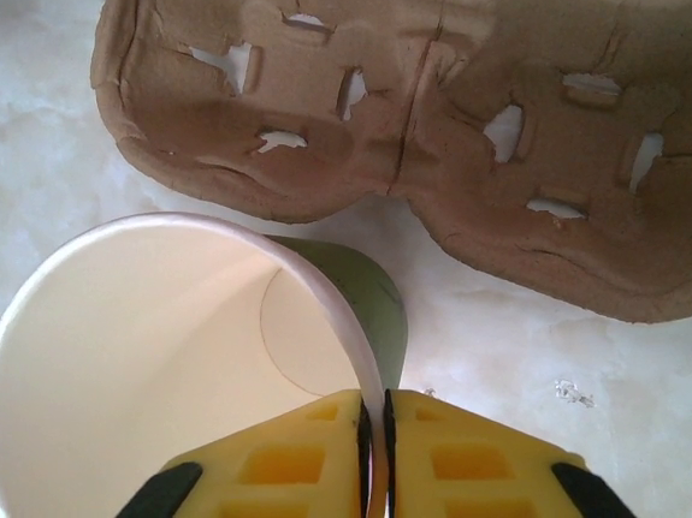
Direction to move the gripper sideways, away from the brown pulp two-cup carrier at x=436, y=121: left.
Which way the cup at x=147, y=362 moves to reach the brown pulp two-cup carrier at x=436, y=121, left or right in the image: right.
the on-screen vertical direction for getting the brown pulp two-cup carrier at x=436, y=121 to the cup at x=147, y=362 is down
